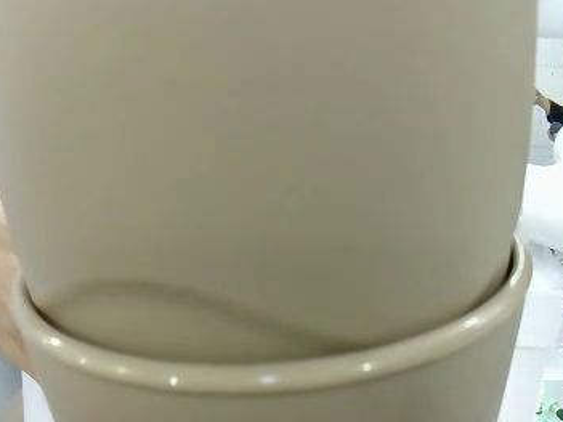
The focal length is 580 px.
**Tell me the distance from the viewpoint to the surface at (90, 154).**
About 5.9 centimeters.

**Quick one: depth of the surface at (326, 395)?**
Its depth is about 6.4 centimeters.

**From this vantage point, how far off is the surface at (166, 222)?**
That's 6.1 centimeters.

**Give me the depth of the surface at (276, 153).**
Roughly 5.8 centimeters from the viewpoint.

